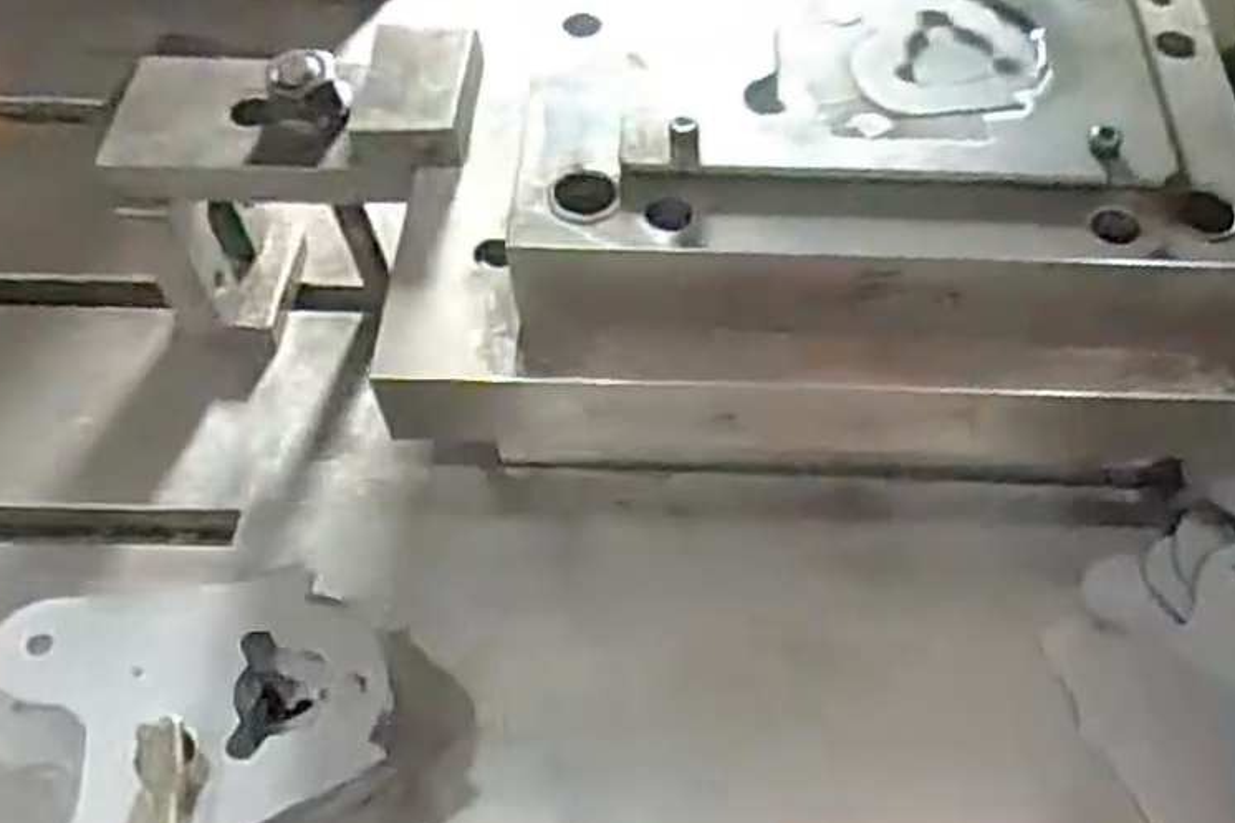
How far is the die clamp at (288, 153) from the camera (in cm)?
61.1
